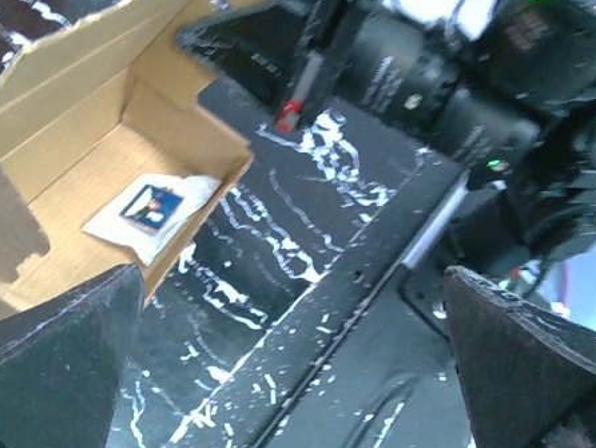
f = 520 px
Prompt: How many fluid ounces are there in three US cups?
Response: There are 24 US fluid ounces in three US cups.

Prompt: Depth to the spot at pixel [150, 207], please. Give it in centimetres. Return JSON.
Response: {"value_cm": 34.8}

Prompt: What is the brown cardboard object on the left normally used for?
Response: Storing or shipping things

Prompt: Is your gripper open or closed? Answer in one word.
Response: Open

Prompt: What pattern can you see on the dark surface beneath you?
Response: It has irregular white streaks, like veins in marble.

Prompt: Between the spot at pixel [88, 194] and the spot at pixel [150, 207], what's the distance? Give it in centimetres. Return JSON.
Response: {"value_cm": 4.0}

